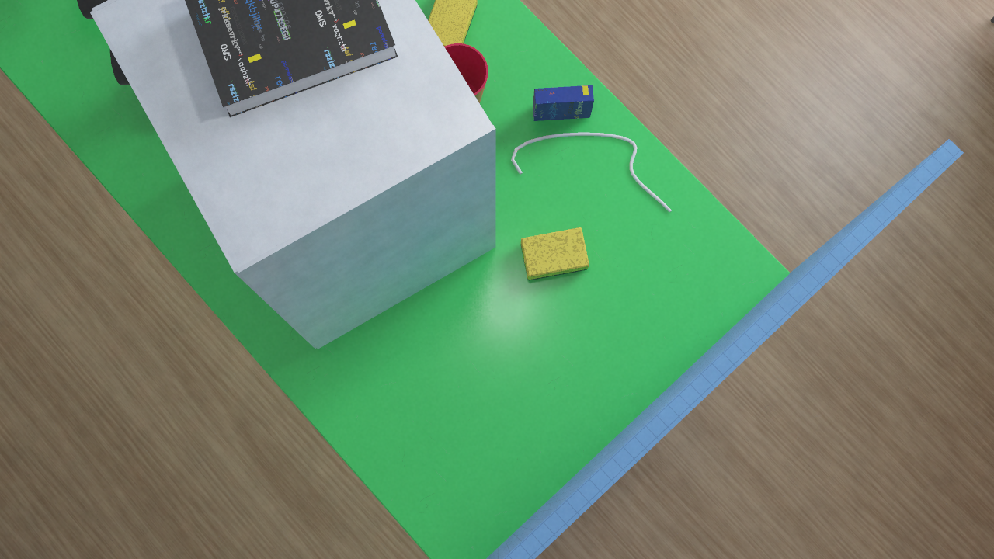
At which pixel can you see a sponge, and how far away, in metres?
[554,254], 1.699 metres

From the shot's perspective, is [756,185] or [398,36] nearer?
[398,36]

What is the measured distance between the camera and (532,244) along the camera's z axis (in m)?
1.702

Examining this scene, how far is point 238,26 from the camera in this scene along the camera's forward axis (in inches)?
47.19

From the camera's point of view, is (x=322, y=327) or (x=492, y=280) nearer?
(x=322, y=327)

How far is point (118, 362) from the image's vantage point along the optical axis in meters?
2.533

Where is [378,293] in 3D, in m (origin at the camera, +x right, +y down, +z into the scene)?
(-0.167, 0.020, 1.592)

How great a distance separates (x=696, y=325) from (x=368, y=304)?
0.494 m

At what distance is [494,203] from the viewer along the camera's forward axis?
4.889ft

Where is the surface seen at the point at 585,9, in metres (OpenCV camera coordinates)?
(0.213, -0.648, 2.711)

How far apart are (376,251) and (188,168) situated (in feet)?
0.894

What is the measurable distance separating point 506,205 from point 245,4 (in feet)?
2.090

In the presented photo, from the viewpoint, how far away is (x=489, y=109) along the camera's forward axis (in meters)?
1.778

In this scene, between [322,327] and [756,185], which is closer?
[322,327]

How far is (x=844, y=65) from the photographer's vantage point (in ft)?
8.798

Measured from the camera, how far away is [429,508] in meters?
1.650

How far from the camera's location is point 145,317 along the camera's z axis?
255.5 centimetres

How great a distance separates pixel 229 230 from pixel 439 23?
2.352ft
